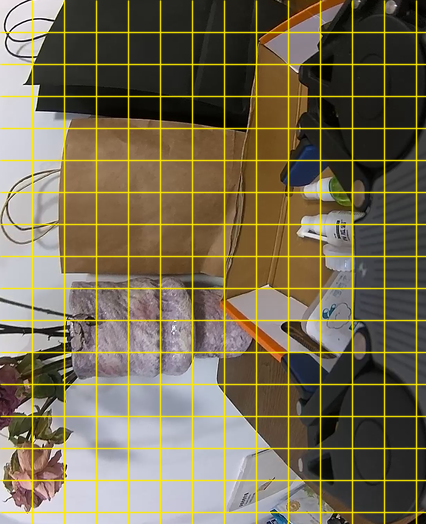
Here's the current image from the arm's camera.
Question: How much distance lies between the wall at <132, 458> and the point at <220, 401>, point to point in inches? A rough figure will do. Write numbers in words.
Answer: ten inches

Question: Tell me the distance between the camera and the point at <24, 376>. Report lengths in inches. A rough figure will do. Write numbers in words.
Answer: eight inches

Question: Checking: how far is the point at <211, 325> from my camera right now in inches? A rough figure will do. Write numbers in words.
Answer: thirteen inches

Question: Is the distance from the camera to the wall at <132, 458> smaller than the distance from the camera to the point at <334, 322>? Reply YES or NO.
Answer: NO

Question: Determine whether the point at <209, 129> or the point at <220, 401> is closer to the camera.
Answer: the point at <209, 129>

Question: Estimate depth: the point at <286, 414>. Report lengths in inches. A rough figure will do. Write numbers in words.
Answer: eleven inches

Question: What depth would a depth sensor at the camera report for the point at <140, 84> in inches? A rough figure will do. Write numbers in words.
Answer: nine inches

